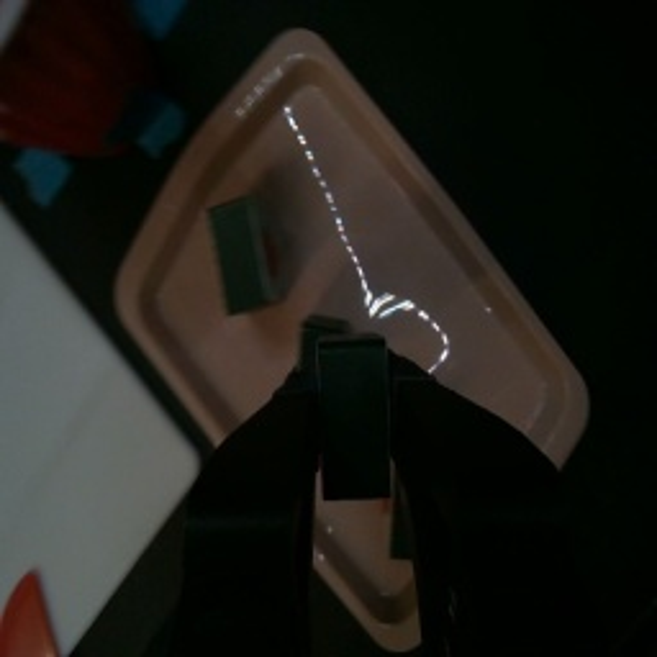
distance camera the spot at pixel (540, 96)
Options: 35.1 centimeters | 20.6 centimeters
20.6 centimeters

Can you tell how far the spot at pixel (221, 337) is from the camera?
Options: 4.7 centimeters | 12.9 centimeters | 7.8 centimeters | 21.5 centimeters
21.5 centimeters

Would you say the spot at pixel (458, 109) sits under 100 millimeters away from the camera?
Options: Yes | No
No

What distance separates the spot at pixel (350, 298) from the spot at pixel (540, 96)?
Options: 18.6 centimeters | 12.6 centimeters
12.6 centimeters

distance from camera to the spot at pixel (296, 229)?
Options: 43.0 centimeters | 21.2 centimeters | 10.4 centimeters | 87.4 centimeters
21.2 centimeters

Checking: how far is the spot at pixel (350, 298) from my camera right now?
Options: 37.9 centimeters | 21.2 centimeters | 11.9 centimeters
21.2 centimeters

